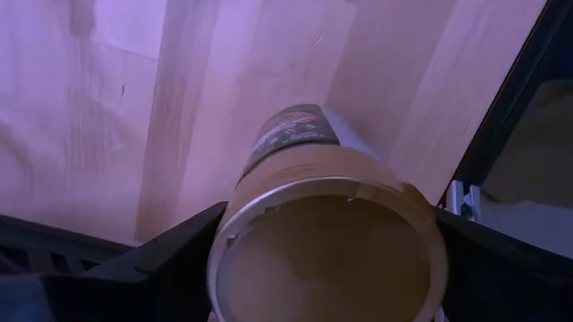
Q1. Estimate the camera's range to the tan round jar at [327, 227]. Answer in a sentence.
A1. It's roughly 0.068 m from the lens.

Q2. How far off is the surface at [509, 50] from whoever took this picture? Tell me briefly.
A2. Roughly 0.151 m.

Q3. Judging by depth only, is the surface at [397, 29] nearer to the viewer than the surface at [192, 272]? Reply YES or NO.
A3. NO.

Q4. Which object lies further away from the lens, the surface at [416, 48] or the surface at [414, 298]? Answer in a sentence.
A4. It would be the surface at [416, 48].

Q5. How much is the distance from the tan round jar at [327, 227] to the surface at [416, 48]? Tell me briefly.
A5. Around 0.126 m, point to point.

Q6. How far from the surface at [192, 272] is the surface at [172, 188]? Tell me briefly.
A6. Roughly 0.112 m in a straight line.

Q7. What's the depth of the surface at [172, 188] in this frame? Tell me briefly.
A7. Maybe 0.177 m.

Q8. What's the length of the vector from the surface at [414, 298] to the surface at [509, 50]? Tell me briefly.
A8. 0.147 m

